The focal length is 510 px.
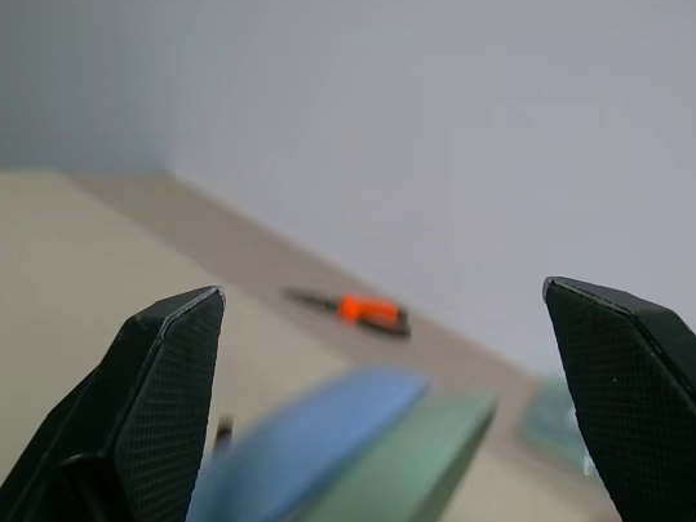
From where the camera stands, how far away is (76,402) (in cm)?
6.1

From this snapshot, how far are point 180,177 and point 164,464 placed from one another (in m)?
0.810

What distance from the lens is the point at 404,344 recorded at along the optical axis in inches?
23.31

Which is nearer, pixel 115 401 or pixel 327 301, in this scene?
pixel 115 401

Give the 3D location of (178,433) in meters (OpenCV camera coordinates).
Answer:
(-0.025, 0.026, 0.075)

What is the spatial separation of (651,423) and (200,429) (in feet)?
0.226

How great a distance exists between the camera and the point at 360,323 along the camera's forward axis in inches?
23.67

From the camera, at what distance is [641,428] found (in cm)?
7.1

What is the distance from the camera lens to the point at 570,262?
55.7 cm

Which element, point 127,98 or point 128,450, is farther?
point 127,98

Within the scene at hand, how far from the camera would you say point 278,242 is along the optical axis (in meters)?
0.745

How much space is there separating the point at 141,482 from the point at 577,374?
72 millimetres

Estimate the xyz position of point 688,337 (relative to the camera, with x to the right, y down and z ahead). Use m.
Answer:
(0.046, 0.010, 0.070)

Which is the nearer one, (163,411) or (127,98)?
(163,411)

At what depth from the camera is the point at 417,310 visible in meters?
0.646

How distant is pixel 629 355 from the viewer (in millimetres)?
74

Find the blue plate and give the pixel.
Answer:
(289,468)
